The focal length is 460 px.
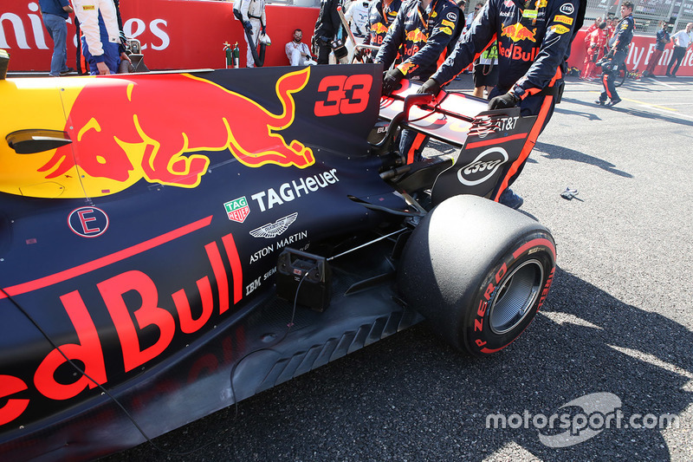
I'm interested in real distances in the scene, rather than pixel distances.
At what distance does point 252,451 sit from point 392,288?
1051mm

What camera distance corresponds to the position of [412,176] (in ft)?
9.73

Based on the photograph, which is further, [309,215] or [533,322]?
[533,322]

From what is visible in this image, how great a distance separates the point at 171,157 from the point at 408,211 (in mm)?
1333

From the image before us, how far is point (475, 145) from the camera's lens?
2729mm

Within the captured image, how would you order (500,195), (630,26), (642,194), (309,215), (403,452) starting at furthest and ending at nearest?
(630,26), (642,194), (500,195), (309,215), (403,452)

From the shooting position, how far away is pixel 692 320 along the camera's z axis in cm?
292

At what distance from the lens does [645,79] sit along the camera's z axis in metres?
18.0

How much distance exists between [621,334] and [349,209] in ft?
5.89

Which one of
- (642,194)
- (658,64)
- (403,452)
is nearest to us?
(403,452)

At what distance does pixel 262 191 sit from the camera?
2.12 metres

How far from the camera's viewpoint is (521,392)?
7.36ft

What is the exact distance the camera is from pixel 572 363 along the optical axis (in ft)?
8.06

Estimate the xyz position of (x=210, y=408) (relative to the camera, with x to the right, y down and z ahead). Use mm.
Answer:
(-501, 656, 1698)

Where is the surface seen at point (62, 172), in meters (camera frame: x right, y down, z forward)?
(-1.02, -0.21, 1.66)

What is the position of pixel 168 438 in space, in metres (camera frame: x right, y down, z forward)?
(-0.72, 0.84, 1.87)

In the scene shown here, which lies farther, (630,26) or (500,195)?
(630,26)

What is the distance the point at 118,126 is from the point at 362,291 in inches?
53.3

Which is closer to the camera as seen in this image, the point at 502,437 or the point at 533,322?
the point at 502,437

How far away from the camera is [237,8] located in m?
8.52

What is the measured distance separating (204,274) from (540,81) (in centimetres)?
263

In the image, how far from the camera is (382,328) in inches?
86.4

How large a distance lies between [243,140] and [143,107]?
449 millimetres
